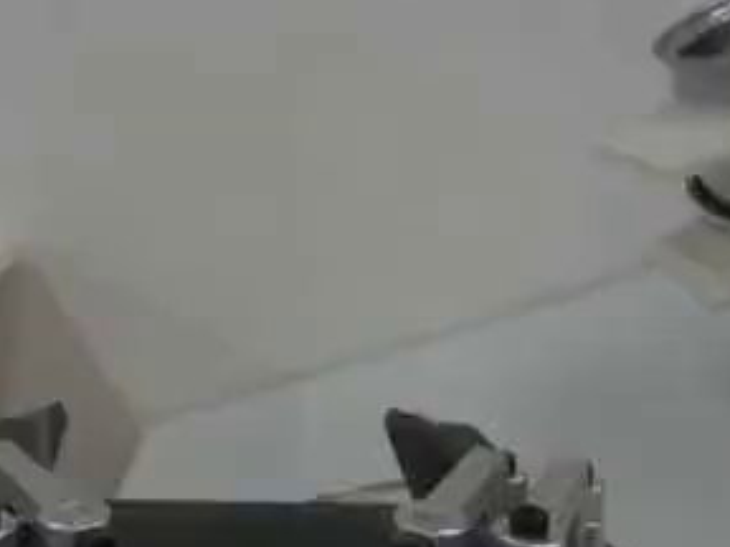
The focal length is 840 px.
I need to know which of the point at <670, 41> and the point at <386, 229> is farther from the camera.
The point at <386, 229>.
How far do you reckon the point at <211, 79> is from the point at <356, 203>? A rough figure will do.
163 millimeters.
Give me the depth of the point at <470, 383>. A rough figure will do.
662 millimeters.
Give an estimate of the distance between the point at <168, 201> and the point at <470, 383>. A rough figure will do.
294 millimeters.
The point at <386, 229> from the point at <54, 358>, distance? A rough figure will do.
335 millimeters.
